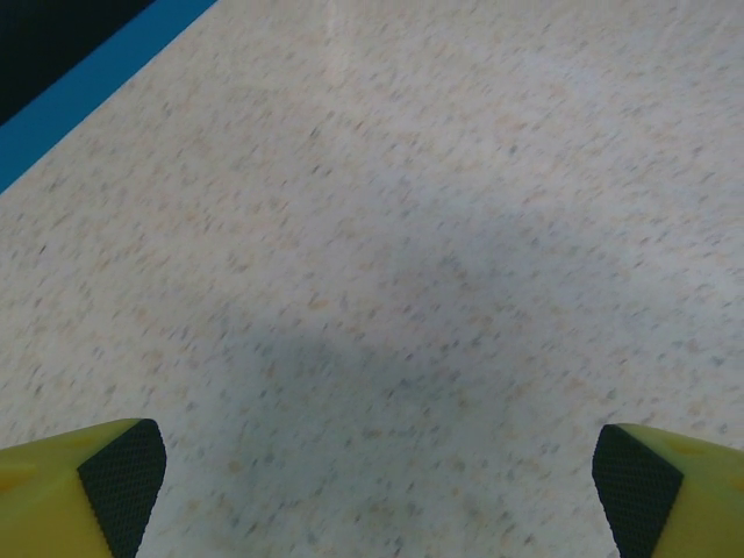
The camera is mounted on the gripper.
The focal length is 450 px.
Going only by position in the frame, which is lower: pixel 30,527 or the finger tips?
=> pixel 30,527
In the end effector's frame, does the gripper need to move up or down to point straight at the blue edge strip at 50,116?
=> up
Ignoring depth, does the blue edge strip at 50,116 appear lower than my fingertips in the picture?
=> no
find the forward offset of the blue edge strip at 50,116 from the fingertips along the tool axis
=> 8.0 in
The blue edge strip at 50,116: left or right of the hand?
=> left
